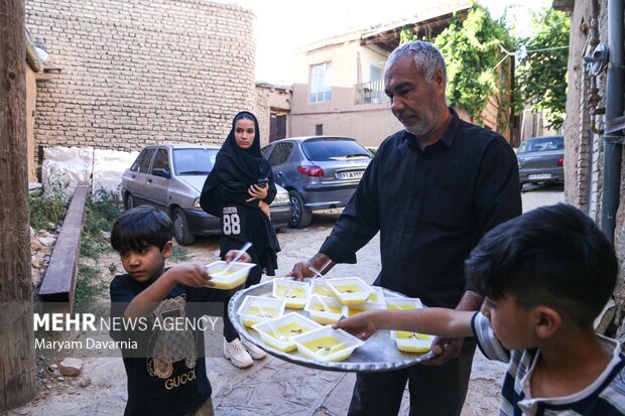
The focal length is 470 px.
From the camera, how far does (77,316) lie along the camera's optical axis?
439 cm

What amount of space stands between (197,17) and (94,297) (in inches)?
414

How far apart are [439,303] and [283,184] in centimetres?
734

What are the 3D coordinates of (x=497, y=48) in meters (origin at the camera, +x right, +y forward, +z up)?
(6.46, 16.34, 5.56)

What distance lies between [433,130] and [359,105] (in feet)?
57.0

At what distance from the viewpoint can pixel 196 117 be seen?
44.3 feet

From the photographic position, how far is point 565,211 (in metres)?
1.09

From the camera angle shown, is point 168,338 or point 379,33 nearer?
point 168,338

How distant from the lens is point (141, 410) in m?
1.86

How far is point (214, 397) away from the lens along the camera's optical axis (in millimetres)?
3250

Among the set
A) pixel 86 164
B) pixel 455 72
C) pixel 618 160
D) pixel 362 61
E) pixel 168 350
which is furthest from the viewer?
pixel 362 61

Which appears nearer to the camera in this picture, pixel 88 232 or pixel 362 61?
pixel 88 232

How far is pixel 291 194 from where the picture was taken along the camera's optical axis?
29.5ft

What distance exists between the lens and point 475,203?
1807 mm

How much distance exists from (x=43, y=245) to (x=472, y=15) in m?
14.8

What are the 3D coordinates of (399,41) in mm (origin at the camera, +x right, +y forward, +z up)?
(3455, 18547, 6591)

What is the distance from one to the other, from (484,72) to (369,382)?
1618cm

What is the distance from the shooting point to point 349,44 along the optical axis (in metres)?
19.2

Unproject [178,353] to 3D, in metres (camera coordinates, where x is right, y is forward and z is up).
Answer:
(-0.55, 1.93, -0.60)

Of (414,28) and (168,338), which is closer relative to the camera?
(168,338)

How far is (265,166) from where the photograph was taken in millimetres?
4449

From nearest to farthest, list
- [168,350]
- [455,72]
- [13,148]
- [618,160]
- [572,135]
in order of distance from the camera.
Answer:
[168,350] < [13,148] < [618,160] < [572,135] < [455,72]

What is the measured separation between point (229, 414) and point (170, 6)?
12604 millimetres
